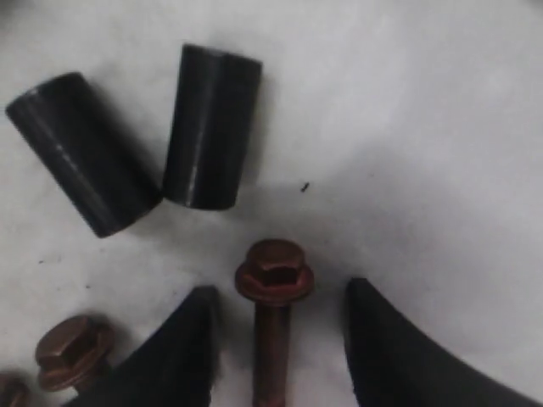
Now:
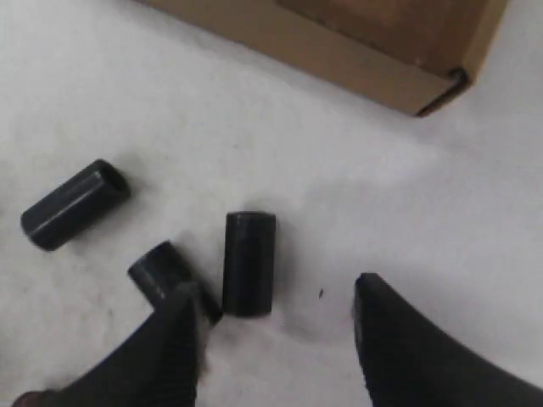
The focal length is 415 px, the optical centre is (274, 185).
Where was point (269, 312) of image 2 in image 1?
[231, 204]
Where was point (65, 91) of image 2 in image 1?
out of view
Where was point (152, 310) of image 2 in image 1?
[49, 176]
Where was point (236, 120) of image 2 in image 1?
out of view
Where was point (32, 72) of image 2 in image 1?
out of view
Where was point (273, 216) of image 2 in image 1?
[258, 62]
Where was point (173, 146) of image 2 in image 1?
out of view
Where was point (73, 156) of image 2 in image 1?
out of view
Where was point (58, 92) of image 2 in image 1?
out of view
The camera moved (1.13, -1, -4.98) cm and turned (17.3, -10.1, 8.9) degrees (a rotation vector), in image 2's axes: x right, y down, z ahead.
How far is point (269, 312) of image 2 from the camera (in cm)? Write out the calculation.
Same point in image 1: (231, 204)
Lens distortion: small
With the camera's turn undone = (231, 204) rotated by (-17.3, 10.1, -8.9) degrees = (318, 336)
Shift in x = 318 - 269 = 49 px
Pixels from centre = 318 - 274 = 44 px
Depth = (focal length * move right - pixels from centre * move ahead) / shift = (415 * 1.13 - 44 * (-4.98)) / 49 = (468.95 - (-219.12)) / 49 = 688.07 / 49 = 14.0 cm
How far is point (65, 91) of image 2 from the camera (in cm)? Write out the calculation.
Same point in image 1: out of view, so can't triangulate
Depth by eye ~ 16.5 cm
